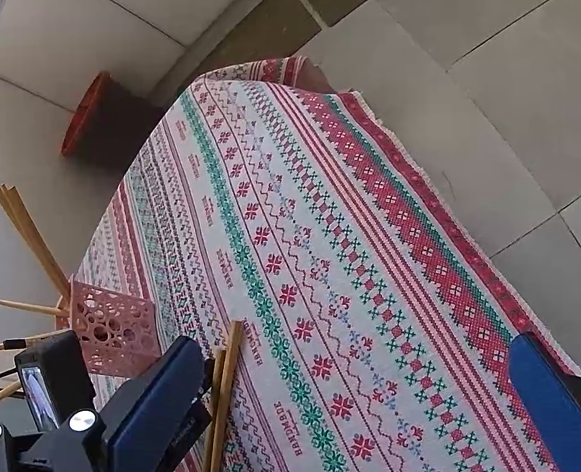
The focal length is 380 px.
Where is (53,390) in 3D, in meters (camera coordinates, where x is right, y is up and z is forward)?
(-0.142, -0.087, 0.177)

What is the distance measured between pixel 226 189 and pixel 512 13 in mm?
537

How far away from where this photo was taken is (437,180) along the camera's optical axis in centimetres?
50.1

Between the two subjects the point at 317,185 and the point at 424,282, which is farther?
the point at 317,185

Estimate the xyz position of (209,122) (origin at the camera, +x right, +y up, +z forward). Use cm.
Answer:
(-9.5, 12.8, 41.8)

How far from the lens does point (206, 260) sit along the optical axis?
349 millimetres

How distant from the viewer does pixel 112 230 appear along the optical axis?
52.3 cm

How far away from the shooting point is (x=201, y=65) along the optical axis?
1.126 metres

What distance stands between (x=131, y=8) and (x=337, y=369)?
3.639ft

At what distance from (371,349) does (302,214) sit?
0.113m

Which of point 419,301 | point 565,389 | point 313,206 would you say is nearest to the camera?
point 565,389

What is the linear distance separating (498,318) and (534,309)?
0.255m

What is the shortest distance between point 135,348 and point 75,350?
159 mm

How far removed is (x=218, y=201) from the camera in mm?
363

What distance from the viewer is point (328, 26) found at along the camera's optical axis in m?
0.767

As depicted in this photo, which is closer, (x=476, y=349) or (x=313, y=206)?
(x=476, y=349)

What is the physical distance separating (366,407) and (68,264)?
885 mm

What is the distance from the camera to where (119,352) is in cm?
33.8

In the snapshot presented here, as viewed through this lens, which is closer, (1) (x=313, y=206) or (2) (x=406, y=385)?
(2) (x=406, y=385)

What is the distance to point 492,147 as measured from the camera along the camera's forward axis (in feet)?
1.486

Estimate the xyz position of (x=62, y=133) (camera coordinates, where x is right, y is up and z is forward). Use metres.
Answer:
(-0.740, 0.314, 1.027)

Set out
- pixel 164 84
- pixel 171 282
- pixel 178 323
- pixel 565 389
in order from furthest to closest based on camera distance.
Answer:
1. pixel 164 84
2. pixel 171 282
3. pixel 178 323
4. pixel 565 389

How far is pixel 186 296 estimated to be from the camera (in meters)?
0.359
